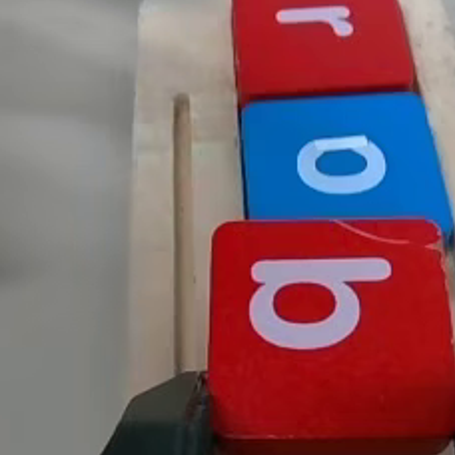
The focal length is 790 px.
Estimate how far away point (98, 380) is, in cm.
12.2
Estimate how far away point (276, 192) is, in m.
0.125
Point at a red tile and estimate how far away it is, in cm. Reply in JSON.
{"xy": [312, 36], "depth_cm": 14.5}
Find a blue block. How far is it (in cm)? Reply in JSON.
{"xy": [326, 156], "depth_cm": 12.9}
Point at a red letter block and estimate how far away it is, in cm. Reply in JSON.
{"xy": [330, 330], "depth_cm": 10.0}
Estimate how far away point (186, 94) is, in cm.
15.1
